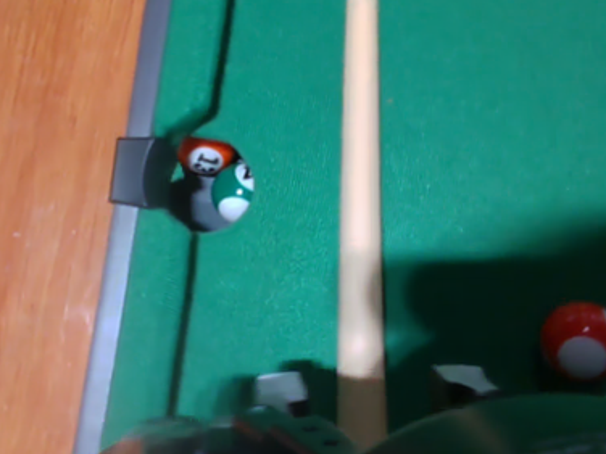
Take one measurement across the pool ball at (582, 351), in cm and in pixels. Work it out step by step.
True size ≈ 2.4 cm
Endpoints: (582, 303), (582, 379)
Apparent size = 379 - 303 = 76 px
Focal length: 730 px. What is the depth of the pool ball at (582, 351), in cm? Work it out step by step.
Depth = focal length · true size / apparent size = 730 · 2.4 / 76 = 23.1 cm
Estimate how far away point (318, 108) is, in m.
0.26
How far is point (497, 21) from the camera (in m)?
0.27
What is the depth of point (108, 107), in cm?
32.5
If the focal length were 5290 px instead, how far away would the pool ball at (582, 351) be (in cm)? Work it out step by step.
Depth = focal length · true size / apparent size = 5290 · 2.4 / 76 = 167.1 cm
